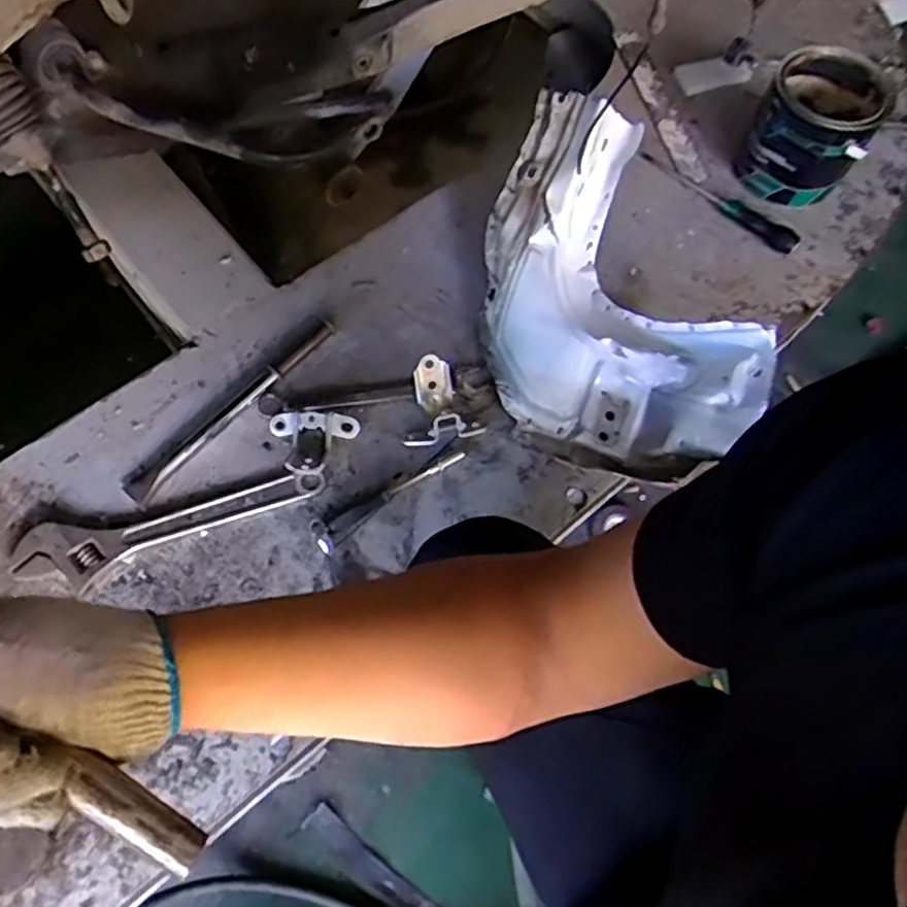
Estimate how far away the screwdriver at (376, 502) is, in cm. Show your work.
Opposite edges: (318, 548), (454, 449)
True size across the line of sight ≈ 20.1 cm
Size in pixels = √((454 − 318)² + (548 − 449)²) = 168 px
Focal length ≈ 740 px
Distance from the camera = focal length × true size ÷ size in pixels = 740 × 20.1 ÷ 168 = 88.5 cm
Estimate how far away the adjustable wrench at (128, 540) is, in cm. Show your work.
Opposite edges: (11, 553), (322, 490)
True size across the line of sight ≈ 36.8 cm
Size in pixels = √((322 − 11)² + (553 − 490)²) = 317 px
Distance from the camera = focal length × true size ÷ size in pixels = 740 × 36.8 ÷ 317 = 85.9 cm
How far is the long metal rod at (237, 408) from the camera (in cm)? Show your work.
Opposite edges: (133, 497), (328, 321)
True size across the line of sight ≈ 33.1 cm
Size in pixels = √((328 − 133)² + (497 − 321)²) = 263 px
Distance from the camera = focal length × true size ÷ size in pixels = 740 × 33.1 ÷ 263 = 93.1 cm
